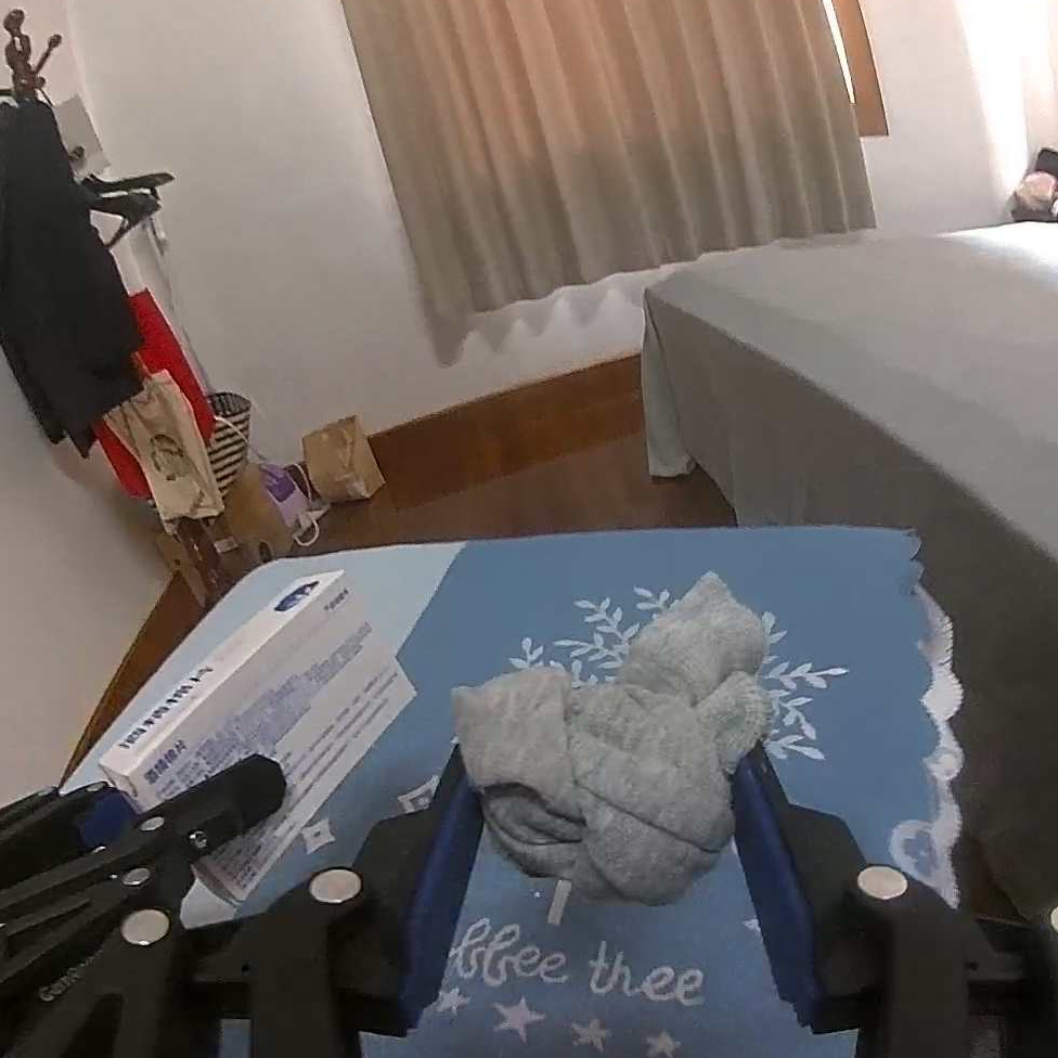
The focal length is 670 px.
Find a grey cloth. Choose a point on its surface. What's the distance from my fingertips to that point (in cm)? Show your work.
Where the fingertips would meet: at (614, 771), depth ≈ 12.9 cm
Grey cloth: at (603, 785), depth ≈ 10.1 cm
Forward = object depth - fingertip depth = 10.1 - 12.9 = -2.8 cm
Right of the fingertips ≈ -0.2 cm
Down from the fingertips ≈ -0.6 cm
Distance = √(forward² + right² + down²) = √((-2.8)² + (-0.2)² + (-0.6)²) = 2.9 cm
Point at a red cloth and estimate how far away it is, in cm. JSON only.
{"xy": [157, 355], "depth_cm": 115.0}
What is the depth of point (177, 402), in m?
1.229
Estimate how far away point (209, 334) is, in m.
1.762
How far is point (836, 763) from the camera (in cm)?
27.6
